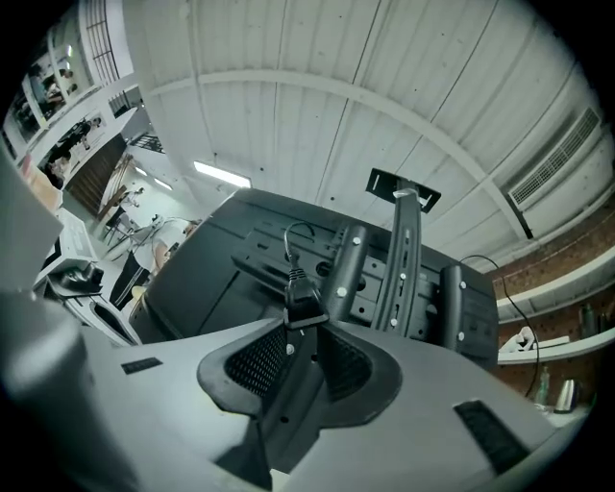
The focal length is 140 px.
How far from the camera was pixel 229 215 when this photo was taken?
0.48 metres

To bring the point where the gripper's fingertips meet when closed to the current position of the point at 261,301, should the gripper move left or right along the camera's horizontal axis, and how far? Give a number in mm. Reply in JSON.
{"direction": "left", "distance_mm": 92}

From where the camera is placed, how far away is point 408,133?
0.94 m

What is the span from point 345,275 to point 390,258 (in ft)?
0.42

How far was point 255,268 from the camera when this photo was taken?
0.27m

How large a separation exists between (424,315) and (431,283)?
0.07m

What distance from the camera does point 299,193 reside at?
7.364 feet

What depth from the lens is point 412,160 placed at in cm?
111.6

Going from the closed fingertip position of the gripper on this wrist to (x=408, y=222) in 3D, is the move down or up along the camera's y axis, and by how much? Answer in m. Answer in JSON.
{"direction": "up", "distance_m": 0.118}

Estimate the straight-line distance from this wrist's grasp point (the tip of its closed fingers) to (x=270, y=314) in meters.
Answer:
0.20

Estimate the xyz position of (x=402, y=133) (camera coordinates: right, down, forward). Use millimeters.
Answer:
(865, -1033, 967)

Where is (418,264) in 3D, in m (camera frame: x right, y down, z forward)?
(0.237, 0.033, 0.262)

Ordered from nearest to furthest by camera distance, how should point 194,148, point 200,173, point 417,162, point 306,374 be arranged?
point 306,374 < point 417,162 < point 194,148 < point 200,173

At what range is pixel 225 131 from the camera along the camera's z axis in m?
1.69

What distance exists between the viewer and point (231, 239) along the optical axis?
422mm

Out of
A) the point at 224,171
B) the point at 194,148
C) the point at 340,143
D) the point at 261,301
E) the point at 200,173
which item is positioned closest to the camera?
the point at 261,301

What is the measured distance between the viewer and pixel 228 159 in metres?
2.16

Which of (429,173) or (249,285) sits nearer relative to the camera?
(249,285)

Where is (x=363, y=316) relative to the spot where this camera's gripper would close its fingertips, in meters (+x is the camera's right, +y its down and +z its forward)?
(0.105, 0.059, 0.117)

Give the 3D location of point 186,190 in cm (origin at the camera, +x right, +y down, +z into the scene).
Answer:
(-377.0, -187.0, 379.6)

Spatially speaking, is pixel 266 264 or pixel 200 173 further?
pixel 200 173

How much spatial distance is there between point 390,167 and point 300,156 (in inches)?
41.98

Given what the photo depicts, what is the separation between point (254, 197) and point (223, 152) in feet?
7.89

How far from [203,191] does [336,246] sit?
4431 mm

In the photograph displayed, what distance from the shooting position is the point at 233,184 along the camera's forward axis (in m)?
1.98

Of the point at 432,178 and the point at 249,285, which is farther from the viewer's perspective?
the point at 432,178

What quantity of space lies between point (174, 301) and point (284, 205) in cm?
46.7
